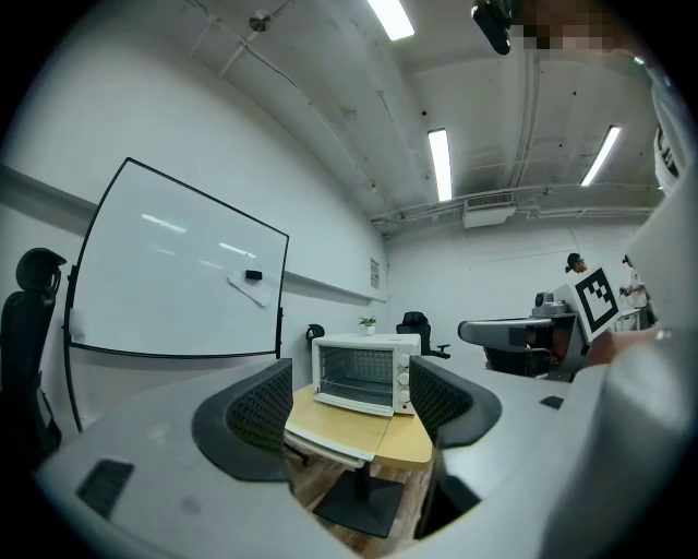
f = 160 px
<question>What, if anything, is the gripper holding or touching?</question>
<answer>The gripper is open and does not appear to be holding anything.</answer>
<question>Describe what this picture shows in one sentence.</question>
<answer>A wide-angle view past two dark gripper jaws shows a white toaster oven on a light wooden table in a white-walled room with a whiteboard, black office chairs and ceiling lights.</answer>
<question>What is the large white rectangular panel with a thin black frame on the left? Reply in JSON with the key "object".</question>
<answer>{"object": "whiteboard"}</answer>
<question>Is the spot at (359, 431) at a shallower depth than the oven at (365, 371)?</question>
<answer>yes</answer>
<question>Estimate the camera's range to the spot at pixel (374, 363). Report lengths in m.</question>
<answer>Depth: 0.76 m.</answer>
